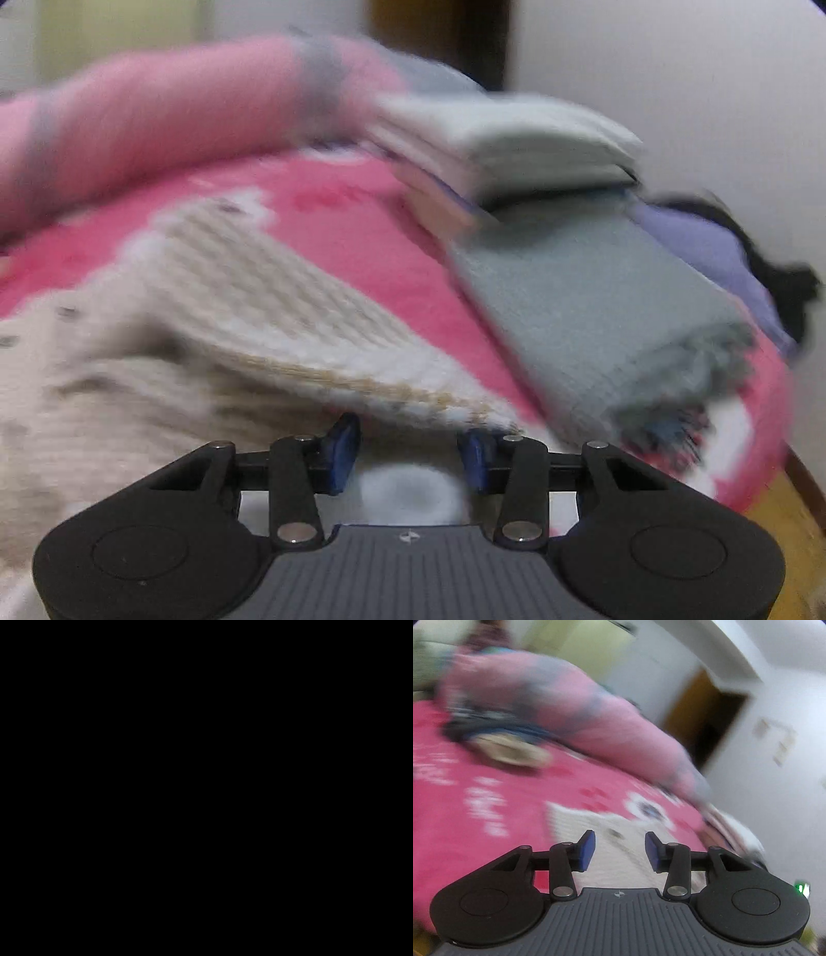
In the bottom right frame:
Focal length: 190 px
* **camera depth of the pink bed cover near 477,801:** 30cm.
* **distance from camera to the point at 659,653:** 226cm.
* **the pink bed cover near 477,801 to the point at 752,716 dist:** 267cm.
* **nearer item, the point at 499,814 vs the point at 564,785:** The point at 499,814.
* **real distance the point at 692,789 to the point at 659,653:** 221cm.
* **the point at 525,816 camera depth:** 36cm.
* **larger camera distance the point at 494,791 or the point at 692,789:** The point at 692,789.
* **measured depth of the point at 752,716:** 187cm.
